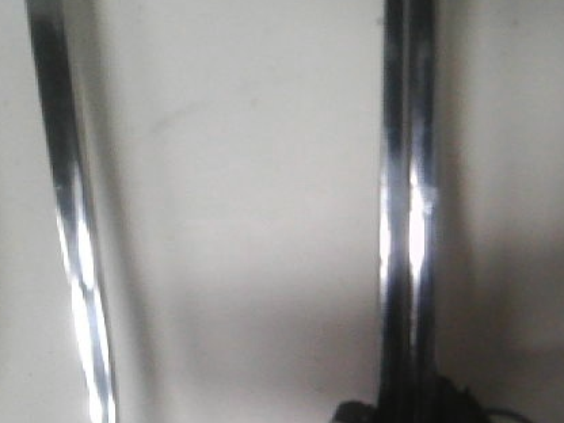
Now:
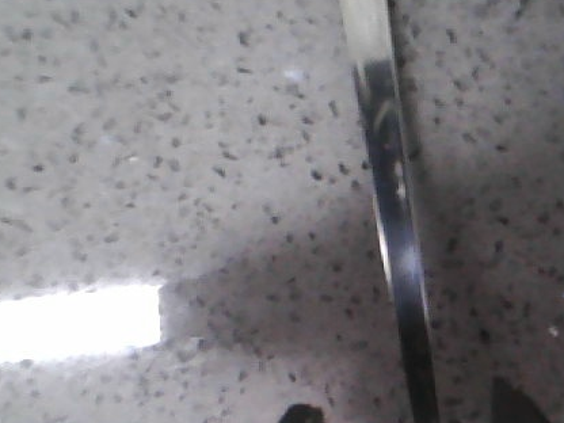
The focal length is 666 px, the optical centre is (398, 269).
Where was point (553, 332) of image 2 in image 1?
out of view
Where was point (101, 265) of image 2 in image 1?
out of view
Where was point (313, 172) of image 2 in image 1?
out of view
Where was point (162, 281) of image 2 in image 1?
out of view
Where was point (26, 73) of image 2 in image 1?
out of view
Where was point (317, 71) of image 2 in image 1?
out of view
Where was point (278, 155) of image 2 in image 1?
out of view
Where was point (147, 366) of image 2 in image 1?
out of view
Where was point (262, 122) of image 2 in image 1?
out of view
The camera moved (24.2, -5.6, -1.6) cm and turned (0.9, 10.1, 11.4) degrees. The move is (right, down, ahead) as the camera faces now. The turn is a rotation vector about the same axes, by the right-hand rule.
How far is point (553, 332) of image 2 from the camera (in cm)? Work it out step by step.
In image 1: out of view, so can't triangulate
Depth by eye ≈ 14.1 cm
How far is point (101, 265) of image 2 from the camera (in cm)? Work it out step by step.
In image 1: out of view, so can't triangulate
Depth by eye ≈ 13.4 cm
